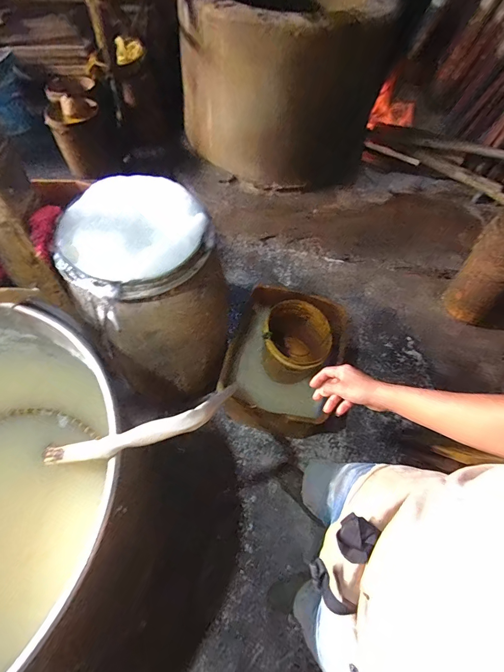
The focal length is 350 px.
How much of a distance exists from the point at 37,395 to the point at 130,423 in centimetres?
31.4

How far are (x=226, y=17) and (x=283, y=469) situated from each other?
199.2cm

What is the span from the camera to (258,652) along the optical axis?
1086 mm

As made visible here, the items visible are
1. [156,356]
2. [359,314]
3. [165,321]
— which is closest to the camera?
[165,321]

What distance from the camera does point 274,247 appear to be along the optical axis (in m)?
2.043

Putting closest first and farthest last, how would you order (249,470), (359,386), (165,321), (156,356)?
(359,386) < (165,321) < (156,356) < (249,470)

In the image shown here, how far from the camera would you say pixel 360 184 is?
7.720 ft

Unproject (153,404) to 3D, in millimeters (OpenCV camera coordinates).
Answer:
(-366, 256, 1316)

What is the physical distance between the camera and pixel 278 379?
1497 mm

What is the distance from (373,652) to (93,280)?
2.764 feet

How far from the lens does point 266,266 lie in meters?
1.920

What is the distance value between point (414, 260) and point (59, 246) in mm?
1868

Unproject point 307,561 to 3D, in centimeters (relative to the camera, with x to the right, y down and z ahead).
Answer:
(19.3, 78.5, 122.8)

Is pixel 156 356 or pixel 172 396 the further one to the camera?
pixel 172 396

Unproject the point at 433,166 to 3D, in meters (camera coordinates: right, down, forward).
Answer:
(1.235, -1.155, 2.404)

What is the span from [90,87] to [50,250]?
6.056ft

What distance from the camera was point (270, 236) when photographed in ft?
6.826

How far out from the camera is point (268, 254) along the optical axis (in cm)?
198.0

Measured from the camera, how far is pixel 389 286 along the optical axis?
193.9cm

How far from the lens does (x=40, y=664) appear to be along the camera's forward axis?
3.061ft

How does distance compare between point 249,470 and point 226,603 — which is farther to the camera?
point 249,470

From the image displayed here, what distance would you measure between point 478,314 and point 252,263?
1162 millimetres

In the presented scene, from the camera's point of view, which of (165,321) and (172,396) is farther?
(172,396)
